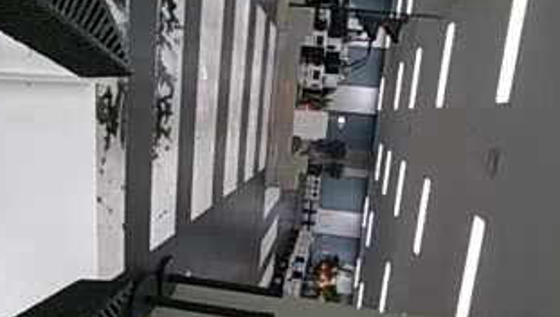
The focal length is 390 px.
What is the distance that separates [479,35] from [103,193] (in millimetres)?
4642

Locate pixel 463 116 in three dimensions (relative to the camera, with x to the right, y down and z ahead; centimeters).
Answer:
(230.0, -52.8, 496.4)

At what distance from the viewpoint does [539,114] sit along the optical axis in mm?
3123

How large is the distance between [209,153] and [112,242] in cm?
161.4

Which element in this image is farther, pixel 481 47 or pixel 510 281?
pixel 481 47

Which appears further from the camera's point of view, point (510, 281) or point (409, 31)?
point (409, 31)

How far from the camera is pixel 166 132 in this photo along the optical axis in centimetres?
267.2

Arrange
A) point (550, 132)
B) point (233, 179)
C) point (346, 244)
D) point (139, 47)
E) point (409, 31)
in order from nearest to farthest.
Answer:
point (139, 47) → point (550, 132) → point (233, 179) → point (409, 31) → point (346, 244)

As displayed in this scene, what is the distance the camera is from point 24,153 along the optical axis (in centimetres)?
49.8

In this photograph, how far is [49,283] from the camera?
0.56 m

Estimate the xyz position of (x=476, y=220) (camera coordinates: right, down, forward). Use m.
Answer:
(2.026, 0.646, 4.034)

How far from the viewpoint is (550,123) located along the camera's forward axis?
116.07 inches

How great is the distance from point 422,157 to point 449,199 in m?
1.93

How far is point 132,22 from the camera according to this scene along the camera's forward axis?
2.11 metres

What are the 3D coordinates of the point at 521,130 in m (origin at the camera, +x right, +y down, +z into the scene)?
(2.059, -0.236, 3.374)

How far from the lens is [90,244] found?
0.65 meters

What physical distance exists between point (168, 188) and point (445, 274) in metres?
3.70

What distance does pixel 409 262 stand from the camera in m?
6.77

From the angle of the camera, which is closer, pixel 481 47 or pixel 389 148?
pixel 481 47

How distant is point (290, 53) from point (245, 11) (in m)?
3.00

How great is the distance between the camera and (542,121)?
3.04 metres

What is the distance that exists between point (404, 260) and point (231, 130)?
4.63 m

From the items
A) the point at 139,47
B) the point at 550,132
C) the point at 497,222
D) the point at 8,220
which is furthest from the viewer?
the point at 497,222
